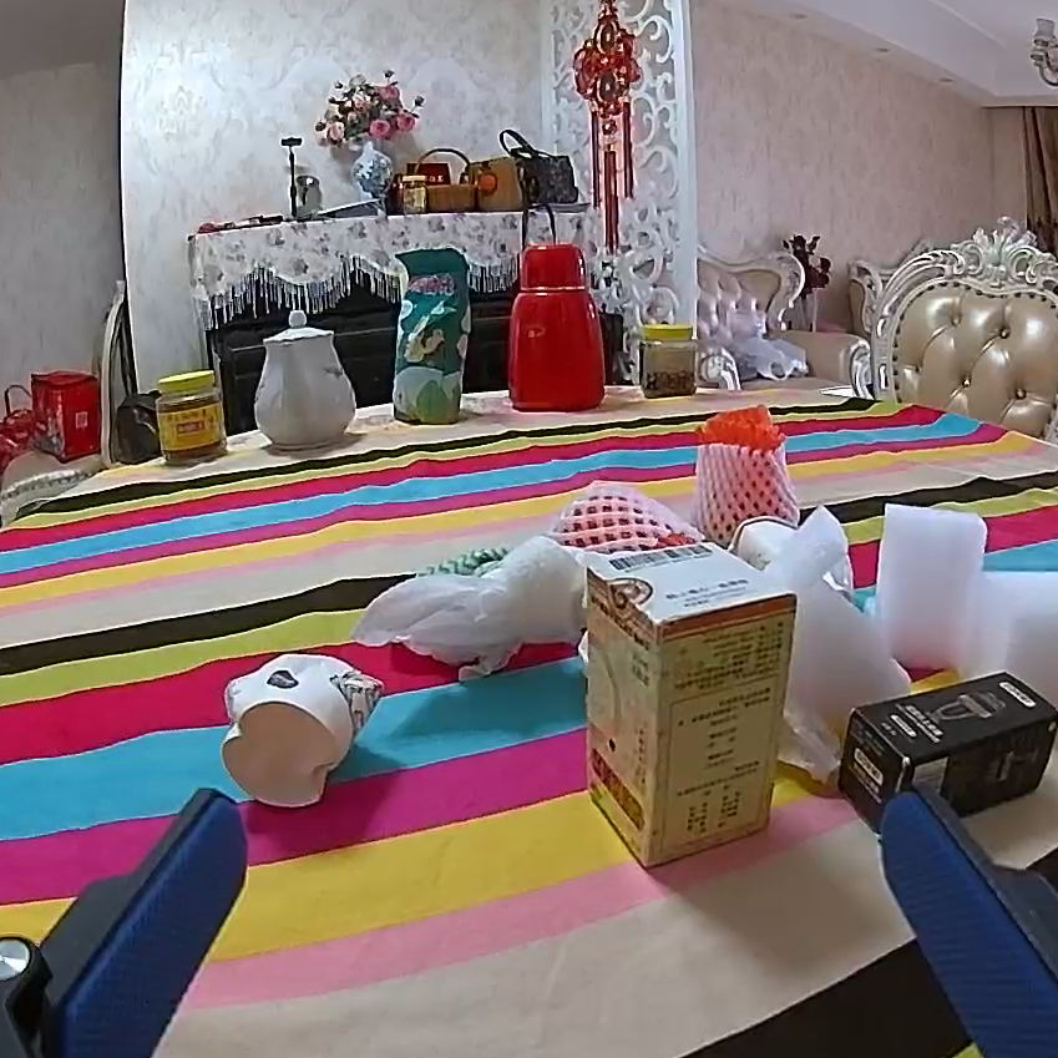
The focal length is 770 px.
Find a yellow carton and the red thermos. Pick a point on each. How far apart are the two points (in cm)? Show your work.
Yellow carton: pixel (688, 709), depth ≈ 23.2 cm
Red thermos: pixel (557, 348), depth ≈ 102.8 cm
Difference across the image ≈ 36.5 cm
Depth difference = 102.8 − 23.2 = 79.6 cm
Straight-line distance = √(difference across the image² + depth difference²) = √(36.5² + 79.6²) = 87.6 cm
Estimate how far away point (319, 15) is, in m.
2.319
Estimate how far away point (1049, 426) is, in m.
1.223
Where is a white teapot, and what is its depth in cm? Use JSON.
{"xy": [308, 391], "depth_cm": 85.6}
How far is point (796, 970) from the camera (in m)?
0.206
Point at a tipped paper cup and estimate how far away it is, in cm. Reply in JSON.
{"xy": [295, 728], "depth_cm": 27.3}
